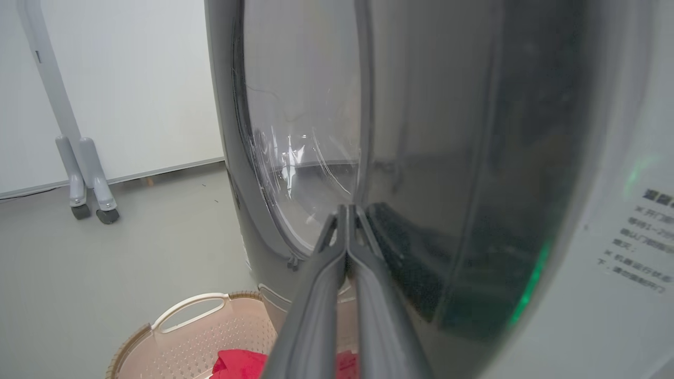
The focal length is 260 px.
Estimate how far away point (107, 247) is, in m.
0.697
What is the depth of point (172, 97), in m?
0.818
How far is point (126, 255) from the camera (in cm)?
68.2
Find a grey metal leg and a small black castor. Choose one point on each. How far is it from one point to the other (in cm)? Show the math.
Grey metal leg: pixel (78, 187), depth ≈ 75.6 cm
Small black castor: pixel (108, 216), depth ≈ 78.2 cm
Difference across the image ≈ 11.9 cm
Depth difference = 78.2 − 75.6 = 2.6 cm
Total distance = √(difference across the image² + depth difference²) = √(11.9² + 2.6²) = 12.2 cm
